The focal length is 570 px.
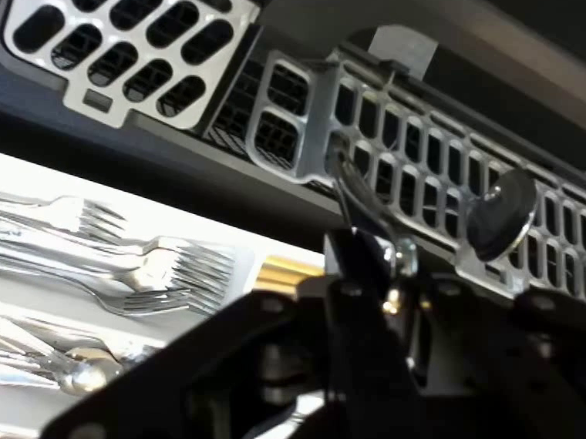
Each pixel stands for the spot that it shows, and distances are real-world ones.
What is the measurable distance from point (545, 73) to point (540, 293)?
0.089 m

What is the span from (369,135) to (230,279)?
18.5 centimetres

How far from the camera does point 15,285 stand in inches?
14.89

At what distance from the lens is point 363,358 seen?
9.7 cm

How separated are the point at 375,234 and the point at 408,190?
11.8 centimetres

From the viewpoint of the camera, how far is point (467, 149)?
0.289m

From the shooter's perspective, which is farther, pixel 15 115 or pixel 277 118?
pixel 15 115

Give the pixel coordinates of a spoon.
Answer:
(501,217)

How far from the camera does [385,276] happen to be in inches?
5.98

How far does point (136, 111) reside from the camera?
0.857 ft

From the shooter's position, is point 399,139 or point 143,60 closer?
point 143,60

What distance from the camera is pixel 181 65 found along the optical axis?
24.6 cm

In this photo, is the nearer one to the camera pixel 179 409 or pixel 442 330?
pixel 179 409

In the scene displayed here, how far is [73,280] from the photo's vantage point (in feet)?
1.299

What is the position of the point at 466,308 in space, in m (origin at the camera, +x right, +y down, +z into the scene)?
(0.037, 0.019, 0.122)

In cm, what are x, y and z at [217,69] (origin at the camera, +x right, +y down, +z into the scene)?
(-3.4, -6.7, 24.9)

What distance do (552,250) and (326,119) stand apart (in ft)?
0.504

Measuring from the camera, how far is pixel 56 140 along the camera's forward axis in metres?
0.376
